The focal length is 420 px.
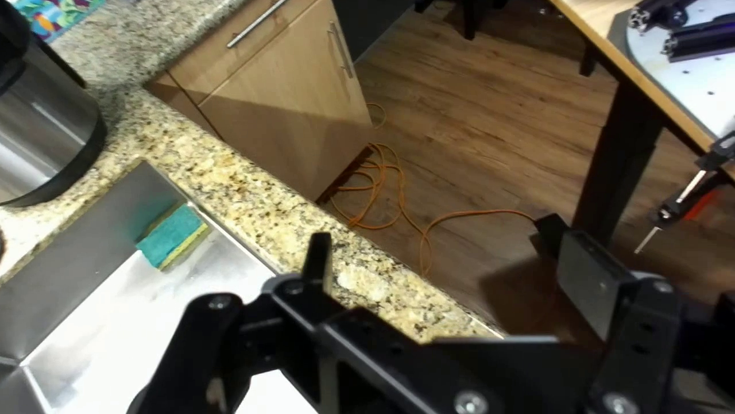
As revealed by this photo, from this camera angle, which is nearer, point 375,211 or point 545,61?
point 375,211

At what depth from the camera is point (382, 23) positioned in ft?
6.66

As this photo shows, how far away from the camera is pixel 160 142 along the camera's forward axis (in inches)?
27.35

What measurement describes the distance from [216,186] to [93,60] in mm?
526

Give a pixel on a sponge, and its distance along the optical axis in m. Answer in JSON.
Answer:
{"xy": [173, 236], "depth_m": 0.764}

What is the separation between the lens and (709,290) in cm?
115.2

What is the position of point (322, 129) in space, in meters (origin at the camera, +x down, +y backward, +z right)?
(-0.251, -1.351, -0.153)

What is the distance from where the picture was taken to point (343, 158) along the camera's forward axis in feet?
4.99

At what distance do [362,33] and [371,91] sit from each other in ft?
1.29

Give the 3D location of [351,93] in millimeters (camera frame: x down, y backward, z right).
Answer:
(-370, -1364, -60)

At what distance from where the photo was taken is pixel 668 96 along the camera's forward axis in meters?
0.49

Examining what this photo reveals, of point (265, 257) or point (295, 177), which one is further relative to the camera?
point (295, 177)

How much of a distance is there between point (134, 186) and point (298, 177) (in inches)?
27.41

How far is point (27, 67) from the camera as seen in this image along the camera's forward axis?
0.58 m

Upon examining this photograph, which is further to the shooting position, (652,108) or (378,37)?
(378,37)

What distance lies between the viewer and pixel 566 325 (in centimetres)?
119.7

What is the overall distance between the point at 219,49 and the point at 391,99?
94.5cm

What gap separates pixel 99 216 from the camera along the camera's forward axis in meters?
0.70
